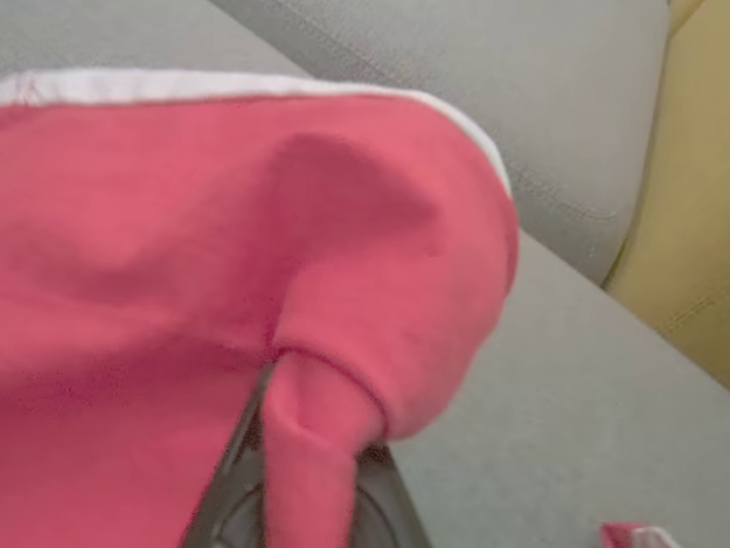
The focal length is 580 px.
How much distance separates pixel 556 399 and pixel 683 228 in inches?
12.60

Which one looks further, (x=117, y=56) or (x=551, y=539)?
(x=117, y=56)

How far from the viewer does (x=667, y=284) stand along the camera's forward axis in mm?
472

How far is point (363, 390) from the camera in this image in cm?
8.1

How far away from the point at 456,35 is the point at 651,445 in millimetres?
398

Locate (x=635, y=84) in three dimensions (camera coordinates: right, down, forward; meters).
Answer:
(0.310, -0.216, 0.724)

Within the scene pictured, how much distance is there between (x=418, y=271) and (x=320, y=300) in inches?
0.62

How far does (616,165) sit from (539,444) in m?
0.406

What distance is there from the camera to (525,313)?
275 millimetres

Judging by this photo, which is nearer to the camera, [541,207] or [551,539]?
[551,539]

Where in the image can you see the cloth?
(75,333)

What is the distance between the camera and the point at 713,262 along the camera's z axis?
44.1cm

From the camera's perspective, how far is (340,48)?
0.488m

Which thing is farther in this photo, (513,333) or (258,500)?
(513,333)

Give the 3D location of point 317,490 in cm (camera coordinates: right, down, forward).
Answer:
(-0.6, 2.7, 6.8)

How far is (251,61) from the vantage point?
1.047 ft

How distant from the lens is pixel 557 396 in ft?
0.795

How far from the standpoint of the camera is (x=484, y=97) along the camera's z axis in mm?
504
